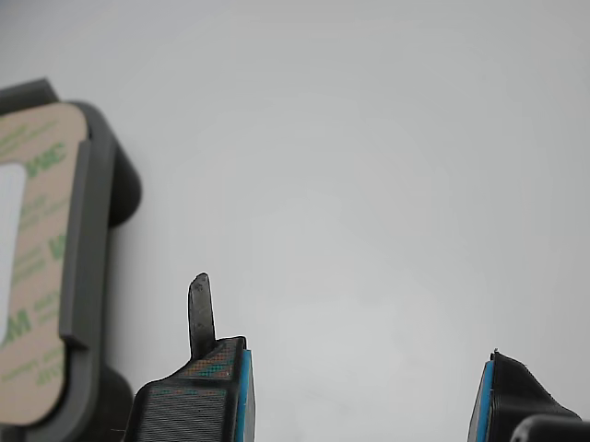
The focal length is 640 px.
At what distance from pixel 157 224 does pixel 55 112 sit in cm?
8.0

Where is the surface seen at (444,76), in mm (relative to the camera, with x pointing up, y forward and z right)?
(88, 336, 77)

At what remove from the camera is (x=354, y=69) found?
345 millimetres

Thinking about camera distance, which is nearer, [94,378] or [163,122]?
[94,378]

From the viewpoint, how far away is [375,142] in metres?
0.322

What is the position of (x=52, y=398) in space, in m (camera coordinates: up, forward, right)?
(-0.066, 0.230, -0.103)

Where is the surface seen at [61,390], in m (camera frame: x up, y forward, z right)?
(-0.063, 0.232, -0.099)

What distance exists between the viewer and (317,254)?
298 mm

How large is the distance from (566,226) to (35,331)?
9.90 inches

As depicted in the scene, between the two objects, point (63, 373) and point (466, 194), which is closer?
point (63, 373)

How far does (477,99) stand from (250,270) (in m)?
0.152

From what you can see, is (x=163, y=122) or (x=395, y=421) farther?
(x=163, y=122)

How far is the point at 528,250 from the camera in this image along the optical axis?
0.287 meters

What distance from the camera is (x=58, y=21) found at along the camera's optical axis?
0.395 meters

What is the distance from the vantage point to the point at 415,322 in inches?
10.98

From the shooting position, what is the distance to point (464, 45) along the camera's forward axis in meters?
0.345

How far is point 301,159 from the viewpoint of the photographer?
322 mm

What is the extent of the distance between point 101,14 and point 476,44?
0.814 ft

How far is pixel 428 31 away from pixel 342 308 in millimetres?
176

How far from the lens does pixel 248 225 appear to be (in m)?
0.307

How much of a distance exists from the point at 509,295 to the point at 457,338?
0.032 meters
